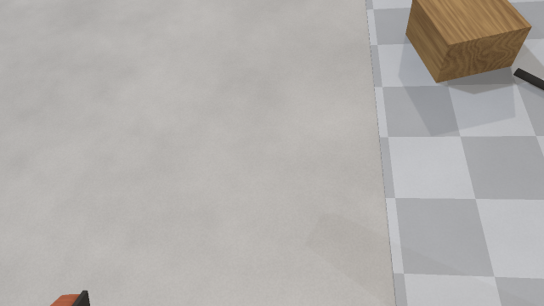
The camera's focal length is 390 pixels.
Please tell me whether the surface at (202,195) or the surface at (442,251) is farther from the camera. surface at (202,195)
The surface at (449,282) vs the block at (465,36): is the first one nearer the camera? yes
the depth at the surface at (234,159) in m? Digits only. 0.188
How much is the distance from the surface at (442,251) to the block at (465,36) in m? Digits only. 0.099
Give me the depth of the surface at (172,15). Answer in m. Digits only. 0.258
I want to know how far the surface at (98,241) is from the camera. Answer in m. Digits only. 0.171
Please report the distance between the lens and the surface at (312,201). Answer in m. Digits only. 0.171
